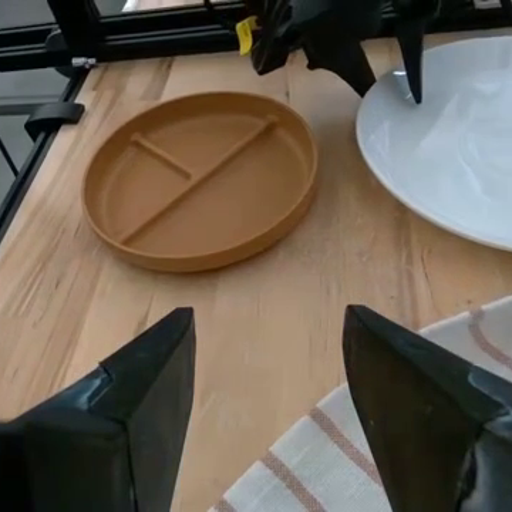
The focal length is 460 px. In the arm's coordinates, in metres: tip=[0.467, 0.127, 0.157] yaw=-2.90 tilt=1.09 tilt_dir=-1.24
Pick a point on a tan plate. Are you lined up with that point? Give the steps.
Tan plate: pixel (198, 182)
Spot straight below the gripper: (310, 496)
Offset right in the picture ≈ -0.061 m
Offset up in the picture ≈ 0.221 m
Picture right, in the arm's axes = (cos(yaw), sin(yaw)) = (cos(-2.90), sin(-2.90)) = (-0.971, -0.239)
Picture up, in the arm's axes = (-sin(yaw), cos(yaw)) = (0.239, -0.971)
Move = offset right · picture right + offset up · picture up = -0.061 · (-0.971, -0.239) + 0.221 · (0.239, -0.971) = (0.112, -0.200) m
Goal = tip + move = (0.467, 0.127) + (0.112, -0.200) = (0.579, -0.073) m
Distance to move = √(0.112² + (-0.200)²) = 0.229 m
Lined up (within 0.02 m)? 0.229 ≥ 0.02, so no
